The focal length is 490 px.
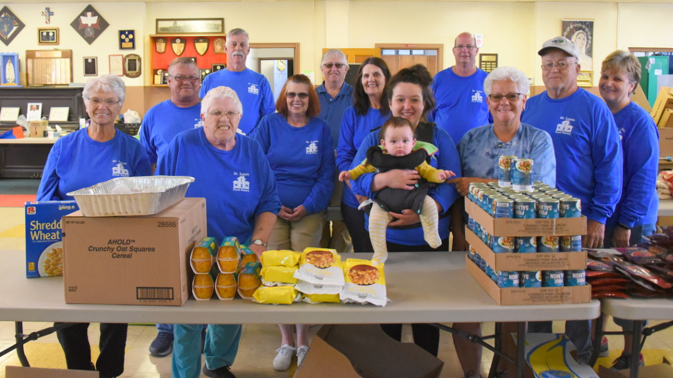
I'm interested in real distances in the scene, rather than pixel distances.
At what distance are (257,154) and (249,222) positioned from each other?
33 cm

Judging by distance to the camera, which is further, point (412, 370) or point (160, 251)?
point (412, 370)

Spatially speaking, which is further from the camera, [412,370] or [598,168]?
[598,168]

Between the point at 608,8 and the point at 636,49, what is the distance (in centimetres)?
108

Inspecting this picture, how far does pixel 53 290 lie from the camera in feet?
5.91

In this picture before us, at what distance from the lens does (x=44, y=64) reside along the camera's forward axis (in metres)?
9.85

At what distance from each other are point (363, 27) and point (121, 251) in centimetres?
899

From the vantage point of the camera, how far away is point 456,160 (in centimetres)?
231

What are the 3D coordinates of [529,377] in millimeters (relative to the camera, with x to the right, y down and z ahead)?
(773, 758, 1979)

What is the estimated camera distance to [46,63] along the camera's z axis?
9.84 meters

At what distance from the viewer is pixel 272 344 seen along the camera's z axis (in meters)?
3.12

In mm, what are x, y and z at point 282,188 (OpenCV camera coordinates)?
(-325, -6, 2987)

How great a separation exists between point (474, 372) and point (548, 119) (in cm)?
134

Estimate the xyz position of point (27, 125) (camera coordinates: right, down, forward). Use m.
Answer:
(-5.62, -1.16, 8.94)

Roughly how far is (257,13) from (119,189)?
8825mm

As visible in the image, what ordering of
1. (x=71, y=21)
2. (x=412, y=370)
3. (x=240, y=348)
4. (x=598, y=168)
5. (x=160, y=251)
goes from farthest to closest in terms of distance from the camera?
(x=71, y=21) → (x=240, y=348) → (x=598, y=168) → (x=412, y=370) → (x=160, y=251)

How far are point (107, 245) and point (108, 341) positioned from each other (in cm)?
101

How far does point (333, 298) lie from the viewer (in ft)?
5.51

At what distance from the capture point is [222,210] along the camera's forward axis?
2251 mm

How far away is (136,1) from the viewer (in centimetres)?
965

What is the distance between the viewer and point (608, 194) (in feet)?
7.84

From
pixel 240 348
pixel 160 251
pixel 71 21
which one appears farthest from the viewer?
pixel 71 21

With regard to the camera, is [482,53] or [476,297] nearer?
[476,297]
